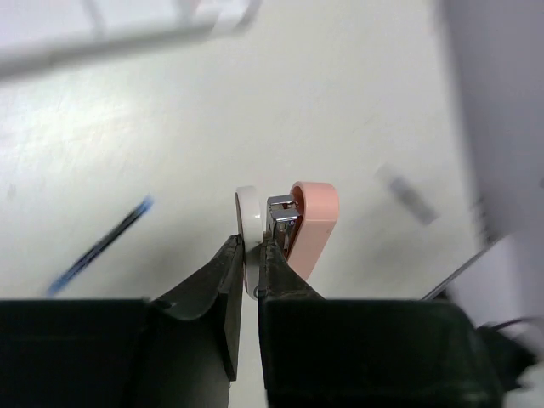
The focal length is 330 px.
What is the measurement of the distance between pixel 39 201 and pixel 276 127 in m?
0.242

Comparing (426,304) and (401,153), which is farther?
(401,153)

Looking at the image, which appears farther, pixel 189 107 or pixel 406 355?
pixel 189 107

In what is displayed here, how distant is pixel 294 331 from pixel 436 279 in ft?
1.928

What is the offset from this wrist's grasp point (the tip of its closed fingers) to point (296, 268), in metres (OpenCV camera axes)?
(0.020, 0.012, 0.009)

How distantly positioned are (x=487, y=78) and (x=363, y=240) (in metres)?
0.358

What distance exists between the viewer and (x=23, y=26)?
0.848 ft

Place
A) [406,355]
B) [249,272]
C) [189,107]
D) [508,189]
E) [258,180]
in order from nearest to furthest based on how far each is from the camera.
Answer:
[406,355]
[249,272]
[189,107]
[258,180]
[508,189]

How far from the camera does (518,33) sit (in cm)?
48.9

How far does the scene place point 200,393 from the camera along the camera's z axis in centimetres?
6.6

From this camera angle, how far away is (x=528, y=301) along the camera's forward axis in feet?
2.163

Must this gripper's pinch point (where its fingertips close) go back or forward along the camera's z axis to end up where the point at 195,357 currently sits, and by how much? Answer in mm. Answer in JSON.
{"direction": "back", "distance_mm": 94}

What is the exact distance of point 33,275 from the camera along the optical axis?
27.7 cm

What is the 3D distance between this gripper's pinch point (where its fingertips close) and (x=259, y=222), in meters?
0.020

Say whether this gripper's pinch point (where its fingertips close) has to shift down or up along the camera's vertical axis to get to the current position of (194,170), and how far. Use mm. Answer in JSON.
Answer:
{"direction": "up", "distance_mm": 54}

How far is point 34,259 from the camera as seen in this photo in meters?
0.277

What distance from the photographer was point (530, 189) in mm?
564

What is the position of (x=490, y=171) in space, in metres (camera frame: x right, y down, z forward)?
(0.409, -0.066, 0.602)

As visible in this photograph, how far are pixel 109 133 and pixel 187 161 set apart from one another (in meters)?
0.074

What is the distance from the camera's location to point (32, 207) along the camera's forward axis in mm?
274

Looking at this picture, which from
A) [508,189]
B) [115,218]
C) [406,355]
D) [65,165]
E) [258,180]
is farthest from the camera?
[508,189]

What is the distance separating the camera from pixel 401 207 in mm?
487

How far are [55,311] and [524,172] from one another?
70.4 centimetres

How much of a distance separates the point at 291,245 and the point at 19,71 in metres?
0.269

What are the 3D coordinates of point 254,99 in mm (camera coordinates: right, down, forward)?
(-12, -117, 363)

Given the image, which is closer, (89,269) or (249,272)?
(249,272)

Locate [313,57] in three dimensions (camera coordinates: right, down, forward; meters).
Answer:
(0.057, -0.179, 0.396)
